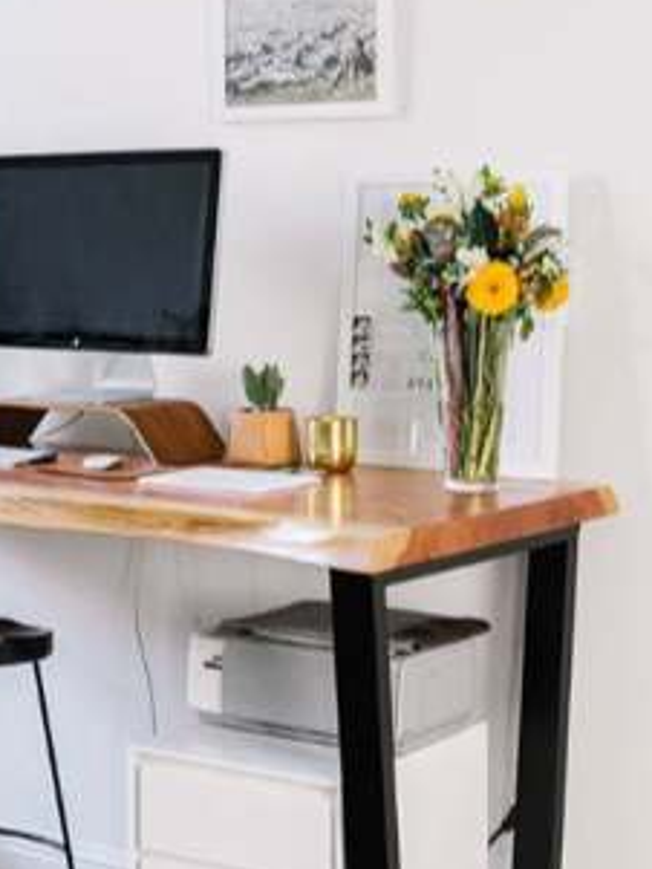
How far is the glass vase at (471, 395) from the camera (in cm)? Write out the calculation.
Endpoints: (478, 314), (461, 492)
Physical size ≈ 26.7 cm
Apparent size = √((478 − 461)² + (492 − 314)²) = 179 px
Focal length ≈ 1940 px
Depth = focal length × physical size ÷ apparent size = 1940 × 26.7 ÷ 179 = 289.4 cm
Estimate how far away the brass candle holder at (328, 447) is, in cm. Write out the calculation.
Endpoints: (331, 413), (331, 474)
Physical size ≈ 9.9 cm
Apparent size = 474 − 413 = 61 px
Depth = focal length × physical size ÷ apparent size = 1940 × 9.9 ÷ 61 = 314.9 cm
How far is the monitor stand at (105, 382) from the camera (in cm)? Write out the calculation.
Endpoints: (42, 391), (156, 385)
Physical size ≈ 20.7 cm
Apparent size = √((156 − 42)² + (391 − 385)²) = 114 px
Depth = focal length × physical size ÷ apparent size = 1940 × 20.7 ÷ 114 = 352.3 cm
